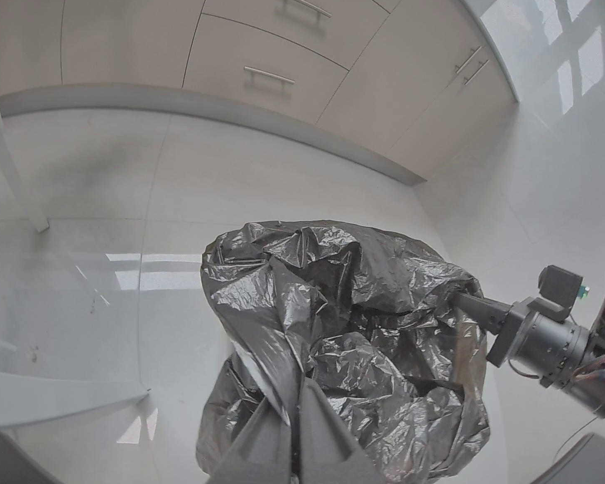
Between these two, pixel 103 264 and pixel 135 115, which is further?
pixel 135 115

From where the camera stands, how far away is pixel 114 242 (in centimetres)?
32.0

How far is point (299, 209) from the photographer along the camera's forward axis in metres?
0.614

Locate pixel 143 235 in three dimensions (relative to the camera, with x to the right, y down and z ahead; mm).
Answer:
(-309, -21, 358)

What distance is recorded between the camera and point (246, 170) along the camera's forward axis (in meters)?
0.600

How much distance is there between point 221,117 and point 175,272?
59.3 cm

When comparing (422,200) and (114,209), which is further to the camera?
(422,200)

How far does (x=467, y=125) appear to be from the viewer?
82.0 centimetres

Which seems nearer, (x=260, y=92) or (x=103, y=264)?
(x=103, y=264)

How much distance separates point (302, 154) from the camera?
31.74 inches

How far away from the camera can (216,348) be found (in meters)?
0.315

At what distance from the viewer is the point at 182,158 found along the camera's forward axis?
1.685ft

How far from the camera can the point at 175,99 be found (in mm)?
566

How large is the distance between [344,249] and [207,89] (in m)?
0.679

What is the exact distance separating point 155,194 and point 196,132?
0.299 metres

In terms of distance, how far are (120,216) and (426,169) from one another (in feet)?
4.286

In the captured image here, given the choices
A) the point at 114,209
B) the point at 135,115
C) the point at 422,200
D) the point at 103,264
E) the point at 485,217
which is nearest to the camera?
the point at 103,264

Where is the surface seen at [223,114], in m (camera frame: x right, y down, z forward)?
(-0.266, -0.448, 0.668)

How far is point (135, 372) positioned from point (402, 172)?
1341 millimetres

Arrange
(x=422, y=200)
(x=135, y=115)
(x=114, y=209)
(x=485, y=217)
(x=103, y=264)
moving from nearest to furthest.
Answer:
(x=103, y=264) < (x=114, y=209) < (x=135, y=115) < (x=485, y=217) < (x=422, y=200)

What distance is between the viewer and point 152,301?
0.305 m

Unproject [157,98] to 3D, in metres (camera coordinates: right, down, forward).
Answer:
(-0.450, -0.472, 0.536)

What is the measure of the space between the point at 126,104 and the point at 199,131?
27.5cm
